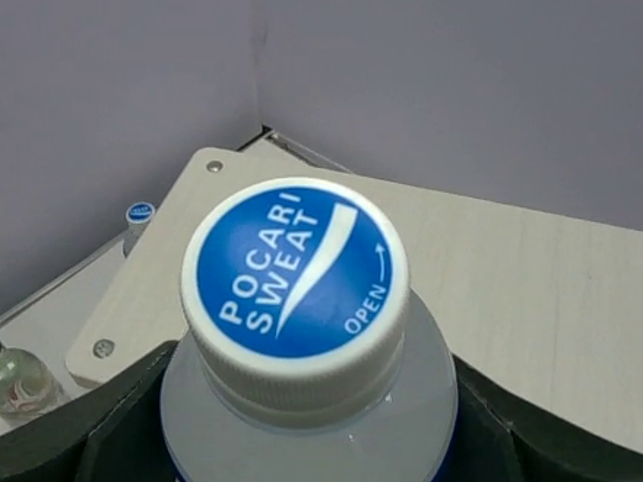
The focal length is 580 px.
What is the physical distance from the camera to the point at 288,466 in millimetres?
96

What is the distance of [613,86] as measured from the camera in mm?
536

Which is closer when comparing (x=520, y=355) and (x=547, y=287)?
(x=520, y=355)

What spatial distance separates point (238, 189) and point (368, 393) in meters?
0.328

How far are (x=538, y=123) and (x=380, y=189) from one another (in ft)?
0.963

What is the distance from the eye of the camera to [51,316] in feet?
2.430

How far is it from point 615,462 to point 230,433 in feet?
0.193

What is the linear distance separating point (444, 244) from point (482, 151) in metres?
0.359

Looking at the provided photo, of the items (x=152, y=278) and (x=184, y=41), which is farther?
(x=184, y=41)

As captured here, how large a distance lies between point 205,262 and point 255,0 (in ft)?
2.718

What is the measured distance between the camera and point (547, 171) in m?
0.645

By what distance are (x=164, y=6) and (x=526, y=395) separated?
663 millimetres

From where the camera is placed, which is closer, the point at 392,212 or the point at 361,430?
the point at 361,430

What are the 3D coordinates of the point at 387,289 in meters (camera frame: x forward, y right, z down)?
(0.084, 0.010, 0.007)

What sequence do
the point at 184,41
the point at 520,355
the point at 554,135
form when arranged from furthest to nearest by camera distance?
the point at 184,41, the point at 554,135, the point at 520,355

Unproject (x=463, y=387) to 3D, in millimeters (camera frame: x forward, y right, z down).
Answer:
(106, 26, 27)

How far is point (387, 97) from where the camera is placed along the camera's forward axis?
0.757 meters

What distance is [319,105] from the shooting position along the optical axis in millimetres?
870

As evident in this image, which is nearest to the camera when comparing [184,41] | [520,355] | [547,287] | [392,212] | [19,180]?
[520,355]

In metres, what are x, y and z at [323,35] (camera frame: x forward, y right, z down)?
(0.775, 0.002, -0.271)

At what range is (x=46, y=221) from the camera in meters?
0.781

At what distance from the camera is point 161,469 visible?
0.360 feet

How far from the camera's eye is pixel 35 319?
738 millimetres
